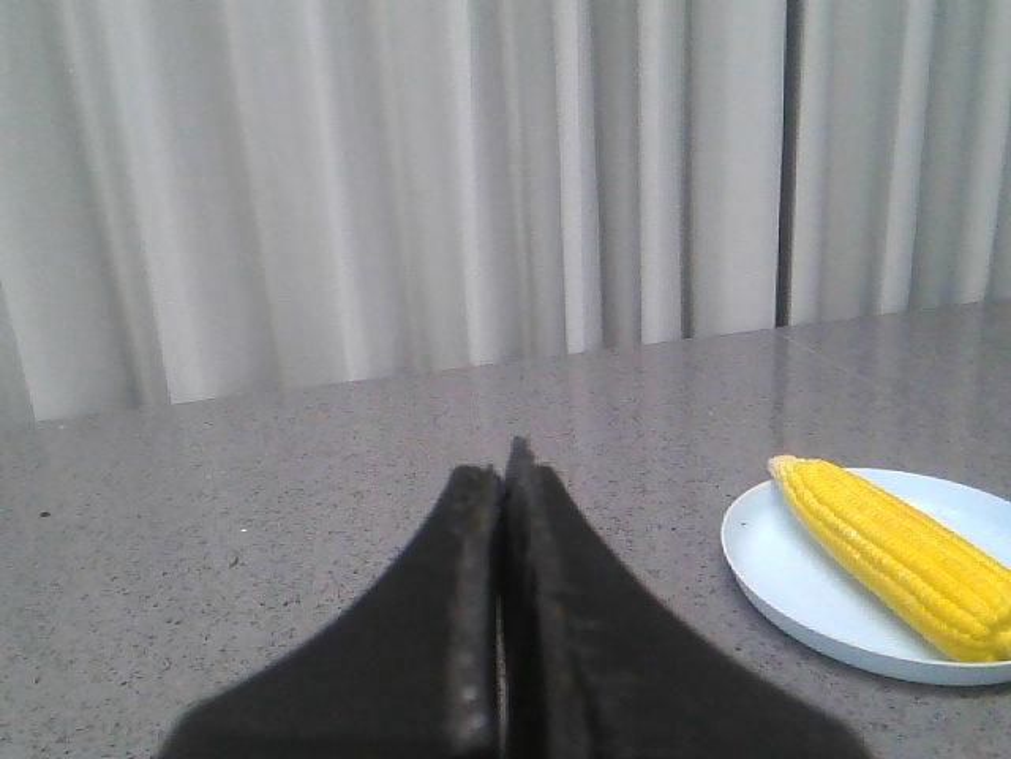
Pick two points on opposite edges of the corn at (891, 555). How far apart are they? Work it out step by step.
Actual size ≈ 5.0 cm
Endpoints: (869, 589), (920, 513)
Size in the image = √((920 - 869)² + (589 - 513)²) = 92 px
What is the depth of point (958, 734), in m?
0.330
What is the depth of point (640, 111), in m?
0.797
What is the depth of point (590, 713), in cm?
6.1
